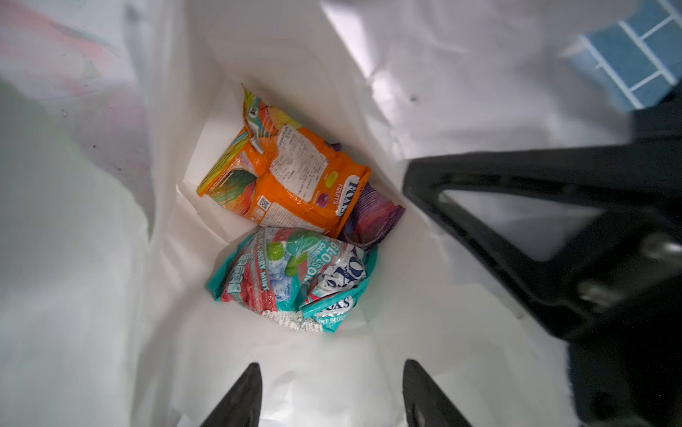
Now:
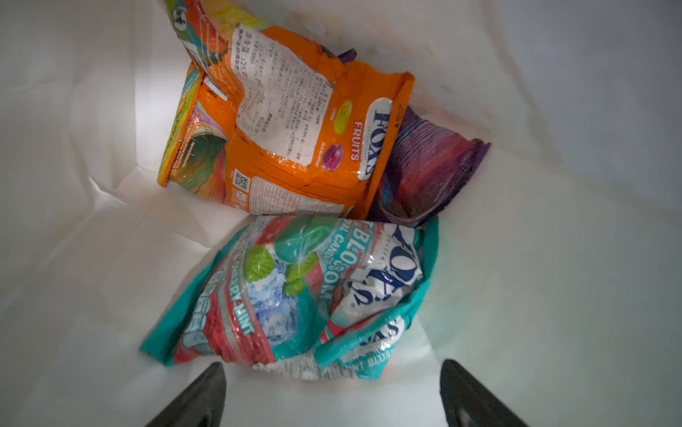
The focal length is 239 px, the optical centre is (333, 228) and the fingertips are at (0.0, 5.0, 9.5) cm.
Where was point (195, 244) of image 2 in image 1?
[220, 238]
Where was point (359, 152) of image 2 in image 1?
[338, 200]
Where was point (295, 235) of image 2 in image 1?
[299, 238]
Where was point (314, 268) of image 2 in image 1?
[303, 262]
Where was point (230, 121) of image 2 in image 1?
[263, 166]
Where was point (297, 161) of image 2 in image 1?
[303, 198]
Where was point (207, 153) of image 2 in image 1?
[239, 181]
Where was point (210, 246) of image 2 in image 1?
[228, 242]
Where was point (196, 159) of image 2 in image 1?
[230, 183]
